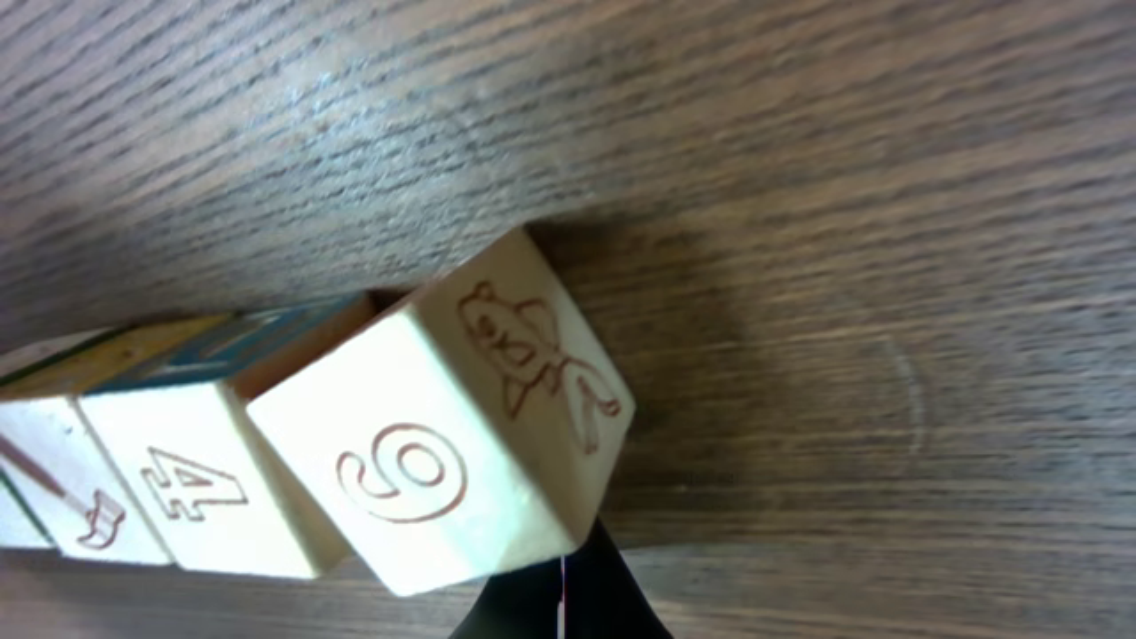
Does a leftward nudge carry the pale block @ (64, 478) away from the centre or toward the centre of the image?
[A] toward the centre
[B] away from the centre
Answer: [B]
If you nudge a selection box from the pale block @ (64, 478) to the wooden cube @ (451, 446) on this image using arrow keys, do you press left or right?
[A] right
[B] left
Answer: [A]
